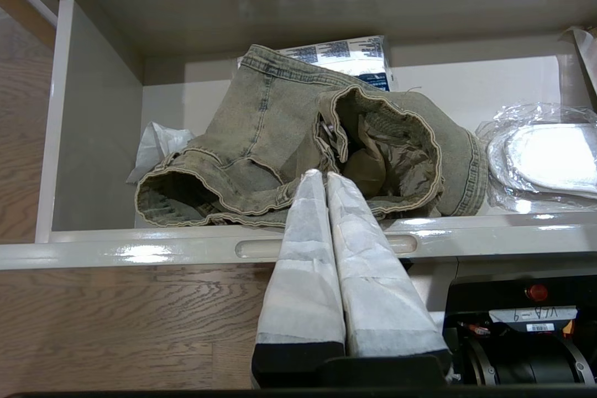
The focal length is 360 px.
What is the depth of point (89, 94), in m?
0.39
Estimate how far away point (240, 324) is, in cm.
84.6
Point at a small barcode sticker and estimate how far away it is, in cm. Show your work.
Pixel: (533, 326)
Opposite edges: (527, 328), (554, 327)
Size in pixels = √((554 - 527)² + (328 - 327)²) = 27 px
Physical size ≈ 4.3 cm
Distance from the camera = focal length · physical size / size in pixels = 360 · 4.3 / 27 = 57.3 cm
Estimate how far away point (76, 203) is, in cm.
35.9
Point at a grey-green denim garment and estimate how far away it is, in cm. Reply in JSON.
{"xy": [287, 92], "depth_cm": 44.7}
